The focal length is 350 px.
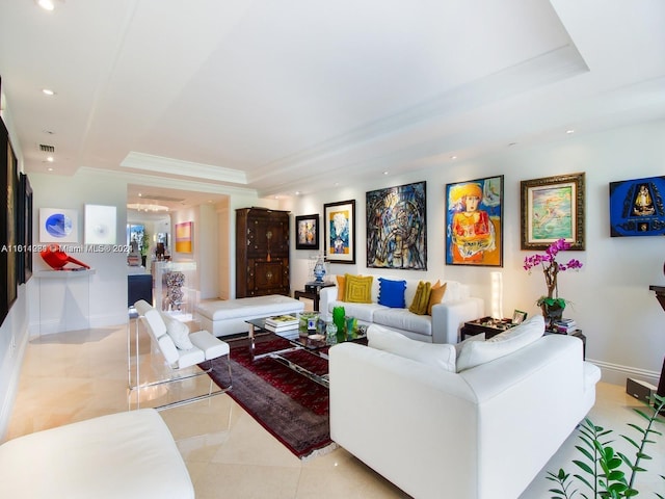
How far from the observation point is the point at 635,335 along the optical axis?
331 centimetres

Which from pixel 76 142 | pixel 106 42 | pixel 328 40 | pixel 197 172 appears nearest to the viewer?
pixel 106 42

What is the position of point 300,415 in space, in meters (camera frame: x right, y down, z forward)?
(-0.25, 1.31, 2.75)

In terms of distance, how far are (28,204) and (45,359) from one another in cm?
187

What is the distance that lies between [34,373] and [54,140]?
246 cm

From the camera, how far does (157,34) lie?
6.79 ft

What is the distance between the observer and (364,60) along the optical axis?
2.76 metres

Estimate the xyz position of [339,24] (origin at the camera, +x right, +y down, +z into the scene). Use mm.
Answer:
(45, -1497, 2314)

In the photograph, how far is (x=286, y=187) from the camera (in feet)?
22.7

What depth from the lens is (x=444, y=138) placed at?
164 inches

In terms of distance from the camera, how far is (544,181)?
3.86 metres

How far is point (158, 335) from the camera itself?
2.96 m

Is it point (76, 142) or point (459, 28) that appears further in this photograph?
point (76, 142)

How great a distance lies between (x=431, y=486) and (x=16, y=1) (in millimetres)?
3038

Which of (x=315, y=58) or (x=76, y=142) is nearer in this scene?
(x=315, y=58)

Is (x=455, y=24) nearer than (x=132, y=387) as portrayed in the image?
Yes

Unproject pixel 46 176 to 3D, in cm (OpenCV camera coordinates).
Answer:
(-442, -113, 537)

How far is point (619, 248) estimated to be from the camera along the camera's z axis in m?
3.39

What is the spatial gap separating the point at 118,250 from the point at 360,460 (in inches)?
216

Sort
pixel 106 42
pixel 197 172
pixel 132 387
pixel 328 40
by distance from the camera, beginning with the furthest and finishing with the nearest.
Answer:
1. pixel 197 172
2. pixel 132 387
3. pixel 328 40
4. pixel 106 42

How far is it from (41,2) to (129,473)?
2196 millimetres

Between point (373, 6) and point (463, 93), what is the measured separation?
1.43m

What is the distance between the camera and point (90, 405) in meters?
2.90
